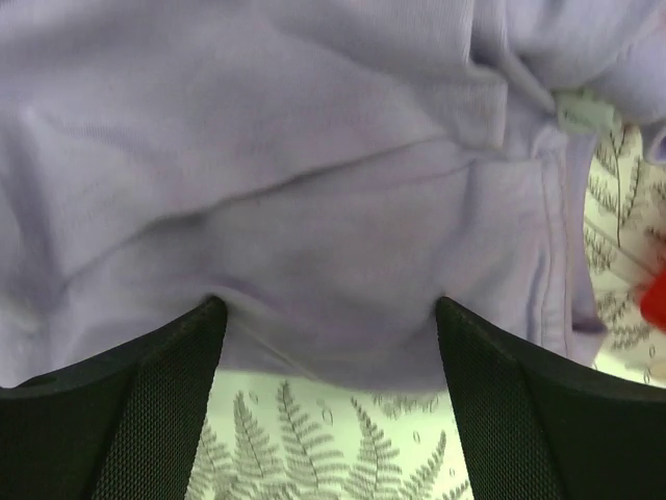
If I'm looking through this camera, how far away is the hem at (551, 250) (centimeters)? Approximately 14.3 cm.
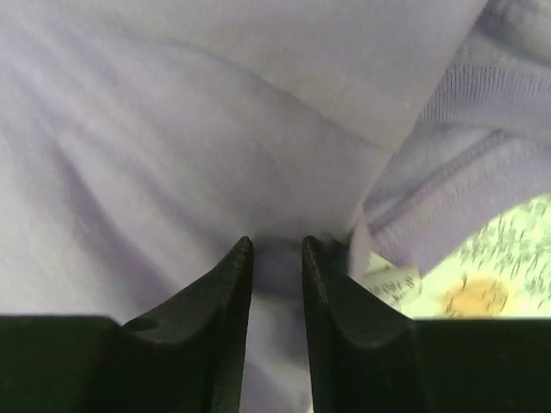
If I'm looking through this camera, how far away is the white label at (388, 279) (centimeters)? Approximately 15.4 cm.
